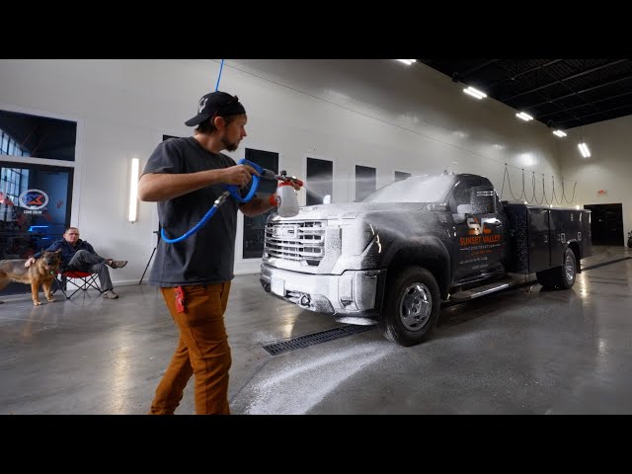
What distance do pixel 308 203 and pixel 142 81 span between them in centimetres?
485

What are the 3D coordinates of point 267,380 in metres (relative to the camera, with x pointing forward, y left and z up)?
(2.22, 0.36, -1.07)

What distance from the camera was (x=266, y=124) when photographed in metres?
7.62

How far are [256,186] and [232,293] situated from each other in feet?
13.5

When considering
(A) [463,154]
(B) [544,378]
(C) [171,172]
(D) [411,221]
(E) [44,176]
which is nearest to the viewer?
(C) [171,172]

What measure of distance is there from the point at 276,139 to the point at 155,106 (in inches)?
110

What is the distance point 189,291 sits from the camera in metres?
1.31

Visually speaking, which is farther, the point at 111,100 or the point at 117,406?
the point at 111,100

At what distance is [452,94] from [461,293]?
1134 cm

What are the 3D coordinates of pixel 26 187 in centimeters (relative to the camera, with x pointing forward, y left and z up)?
(529, 514, 88)

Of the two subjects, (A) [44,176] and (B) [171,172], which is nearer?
(B) [171,172]

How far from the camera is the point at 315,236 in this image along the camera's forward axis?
111 inches

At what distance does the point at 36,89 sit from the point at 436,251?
7.00 meters

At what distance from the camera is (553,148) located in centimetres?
1862

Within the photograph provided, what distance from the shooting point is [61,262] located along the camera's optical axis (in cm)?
481

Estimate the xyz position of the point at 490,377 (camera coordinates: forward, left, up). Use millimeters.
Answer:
(2236, -1308, -1056)

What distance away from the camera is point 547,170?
17766mm

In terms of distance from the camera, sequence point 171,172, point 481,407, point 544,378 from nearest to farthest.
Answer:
point 171,172 → point 481,407 → point 544,378

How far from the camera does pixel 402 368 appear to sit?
2.39 metres

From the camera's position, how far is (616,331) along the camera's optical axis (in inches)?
127

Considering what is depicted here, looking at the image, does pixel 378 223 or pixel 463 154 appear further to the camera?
pixel 463 154

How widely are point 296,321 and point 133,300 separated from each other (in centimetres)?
284

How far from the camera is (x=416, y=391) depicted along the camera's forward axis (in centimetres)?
204
